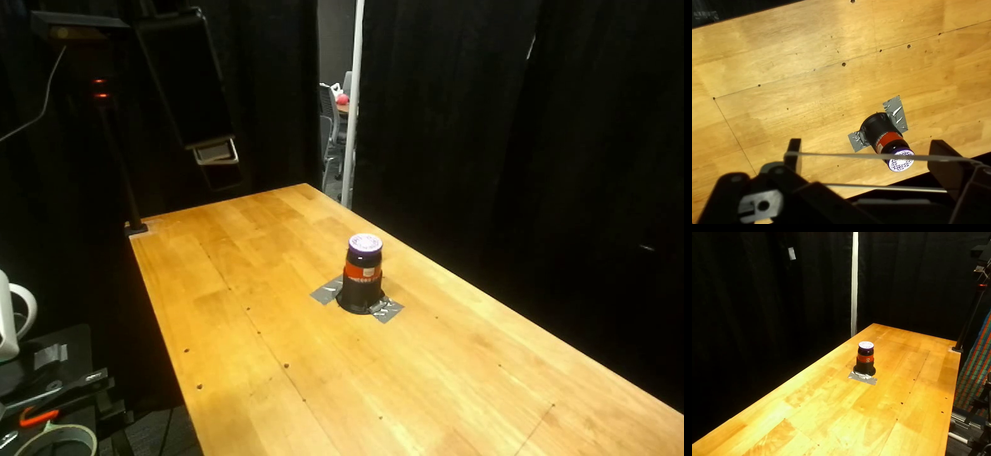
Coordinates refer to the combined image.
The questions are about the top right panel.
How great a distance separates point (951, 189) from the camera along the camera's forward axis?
0.458 feet

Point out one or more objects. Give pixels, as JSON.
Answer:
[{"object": "pale rubber band", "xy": [839, 155]}]

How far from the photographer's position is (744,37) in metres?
0.48

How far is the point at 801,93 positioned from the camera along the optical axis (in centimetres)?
57.1

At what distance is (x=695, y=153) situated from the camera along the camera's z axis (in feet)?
1.88

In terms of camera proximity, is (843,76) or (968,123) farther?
(968,123)

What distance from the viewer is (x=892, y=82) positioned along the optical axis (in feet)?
2.06

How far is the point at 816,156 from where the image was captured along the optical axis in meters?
0.67

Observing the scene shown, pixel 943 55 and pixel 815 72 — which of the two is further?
pixel 943 55

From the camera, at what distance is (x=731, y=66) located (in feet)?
1.63

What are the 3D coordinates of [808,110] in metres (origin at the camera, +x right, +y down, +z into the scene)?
(-0.084, -0.005, 0.598)

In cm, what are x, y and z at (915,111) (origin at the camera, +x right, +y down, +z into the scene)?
(20.5, -0.1, 68.9)

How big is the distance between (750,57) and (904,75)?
0.38 meters

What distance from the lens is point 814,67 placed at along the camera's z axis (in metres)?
0.55

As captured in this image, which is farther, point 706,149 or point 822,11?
point 706,149

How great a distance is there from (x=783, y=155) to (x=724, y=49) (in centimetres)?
31.2

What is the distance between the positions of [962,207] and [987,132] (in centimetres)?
82.8

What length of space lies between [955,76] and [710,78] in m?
0.61
